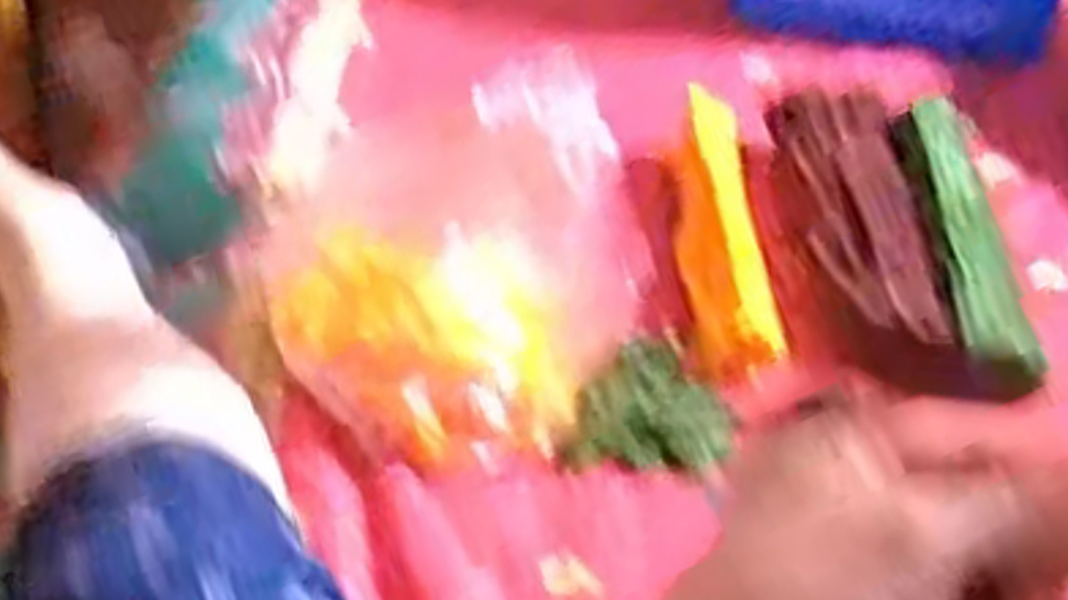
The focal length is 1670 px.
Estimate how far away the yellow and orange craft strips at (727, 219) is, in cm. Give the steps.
Edge pixels: (687, 88), (754, 375)
Physical size ≈ 18.7 cm
Size in the image = √((754 - 687)² + (375 - 88)²) = 295 px
Distance = focal length × physical size / size in the image = 1670 × 18.7 / 295 = 105.9 cm
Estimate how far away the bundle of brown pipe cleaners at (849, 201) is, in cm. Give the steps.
Edge pixels: (816, 88), (894, 333)
Physical size ≈ 16.1 cm
Size in the image = √((894 - 816)² + (333 - 88)²) = 257 px
Distance = focal length × physical size / size in the image = 1670 × 16.1 / 257 = 104.6 cm
